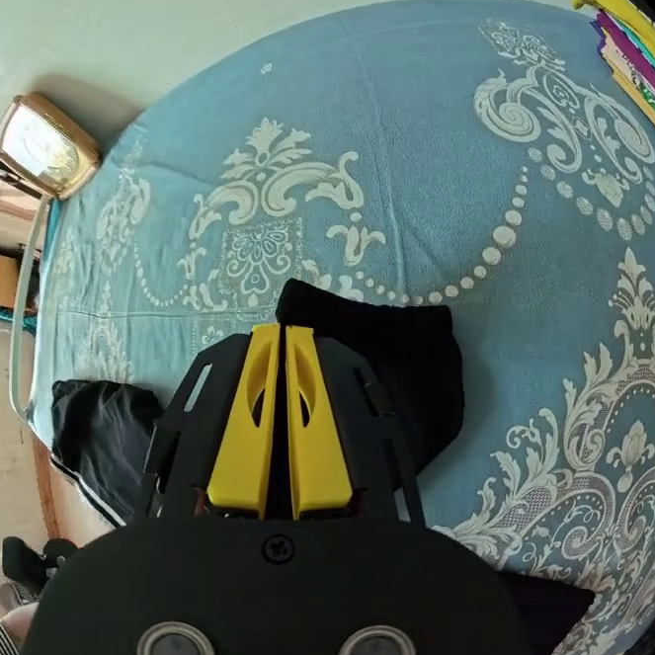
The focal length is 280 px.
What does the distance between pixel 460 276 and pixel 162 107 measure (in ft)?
2.597

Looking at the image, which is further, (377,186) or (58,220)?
(58,220)

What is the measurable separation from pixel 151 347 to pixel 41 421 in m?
0.829

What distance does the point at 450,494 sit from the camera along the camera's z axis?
0.215 metres

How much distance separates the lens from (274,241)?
32.6 cm

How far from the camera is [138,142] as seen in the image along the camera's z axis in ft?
1.702

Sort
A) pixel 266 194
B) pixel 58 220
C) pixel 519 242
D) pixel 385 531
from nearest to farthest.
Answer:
pixel 385 531 → pixel 519 242 → pixel 266 194 → pixel 58 220

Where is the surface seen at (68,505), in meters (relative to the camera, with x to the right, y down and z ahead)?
(-2.641, 1.894, 1.691)

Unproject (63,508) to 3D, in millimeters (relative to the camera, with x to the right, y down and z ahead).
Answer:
(-2874, 2058, 1755)

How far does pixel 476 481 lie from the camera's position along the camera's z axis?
0.686ft

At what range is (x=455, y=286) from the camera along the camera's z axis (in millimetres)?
243

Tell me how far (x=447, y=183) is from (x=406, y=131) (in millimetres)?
86

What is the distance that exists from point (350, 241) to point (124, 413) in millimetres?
440

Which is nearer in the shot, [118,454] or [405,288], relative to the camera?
[405,288]

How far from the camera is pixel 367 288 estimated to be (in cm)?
27.6

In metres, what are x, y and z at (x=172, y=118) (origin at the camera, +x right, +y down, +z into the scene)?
(-0.333, -0.493, 0.470)

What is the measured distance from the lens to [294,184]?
324 mm

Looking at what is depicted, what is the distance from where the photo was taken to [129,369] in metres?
0.417

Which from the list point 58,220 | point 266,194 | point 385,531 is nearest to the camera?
point 385,531

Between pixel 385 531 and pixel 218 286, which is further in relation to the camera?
pixel 218 286

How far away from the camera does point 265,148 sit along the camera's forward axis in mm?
349

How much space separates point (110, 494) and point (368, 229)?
0.646 metres

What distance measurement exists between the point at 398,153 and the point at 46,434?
4.056 ft
